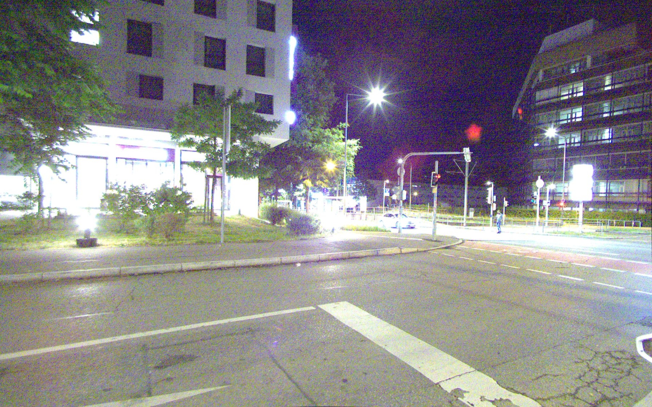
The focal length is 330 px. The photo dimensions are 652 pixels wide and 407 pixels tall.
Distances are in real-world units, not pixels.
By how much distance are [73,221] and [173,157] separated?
25.7ft

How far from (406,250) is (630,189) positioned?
53.7 metres

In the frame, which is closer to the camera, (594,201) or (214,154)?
(214,154)

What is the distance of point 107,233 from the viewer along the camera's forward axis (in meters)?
9.83

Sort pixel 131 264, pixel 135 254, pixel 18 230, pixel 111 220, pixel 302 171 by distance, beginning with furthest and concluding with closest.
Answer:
pixel 302 171 > pixel 111 220 > pixel 18 230 > pixel 135 254 > pixel 131 264

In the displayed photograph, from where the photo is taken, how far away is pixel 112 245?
8036 mm

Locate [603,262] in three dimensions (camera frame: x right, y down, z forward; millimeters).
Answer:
(7733, 1515, 9410)

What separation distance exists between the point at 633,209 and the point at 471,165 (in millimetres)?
24419

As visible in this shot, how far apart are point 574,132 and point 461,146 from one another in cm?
4347

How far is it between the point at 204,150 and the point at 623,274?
1361 cm

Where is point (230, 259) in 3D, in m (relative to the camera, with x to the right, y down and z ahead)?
(-2.13, 1.13, 7.29)

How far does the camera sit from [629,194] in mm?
47402

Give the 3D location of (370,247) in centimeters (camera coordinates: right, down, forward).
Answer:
(123, 117, 983)

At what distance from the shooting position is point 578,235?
785 inches

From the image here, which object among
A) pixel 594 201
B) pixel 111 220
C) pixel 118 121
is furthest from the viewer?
pixel 594 201

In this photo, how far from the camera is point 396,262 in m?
8.41

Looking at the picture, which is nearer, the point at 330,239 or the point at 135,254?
the point at 135,254

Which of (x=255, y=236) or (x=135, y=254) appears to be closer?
(x=135, y=254)

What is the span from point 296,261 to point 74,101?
678cm

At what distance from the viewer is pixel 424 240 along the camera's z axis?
13446mm

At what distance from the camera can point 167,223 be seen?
919 centimetres

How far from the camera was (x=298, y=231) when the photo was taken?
11948 millimetres

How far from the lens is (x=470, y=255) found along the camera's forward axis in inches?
394
